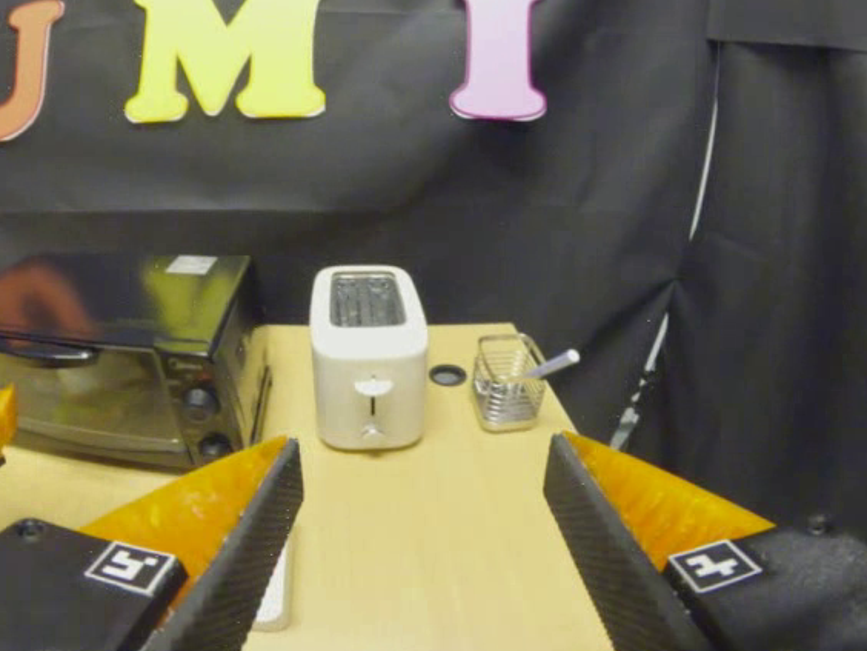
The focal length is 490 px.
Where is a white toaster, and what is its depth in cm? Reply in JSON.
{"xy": [369, 325], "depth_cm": 56.2}
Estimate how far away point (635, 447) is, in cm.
106.0
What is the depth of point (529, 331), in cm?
95.6
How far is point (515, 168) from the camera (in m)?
0.835
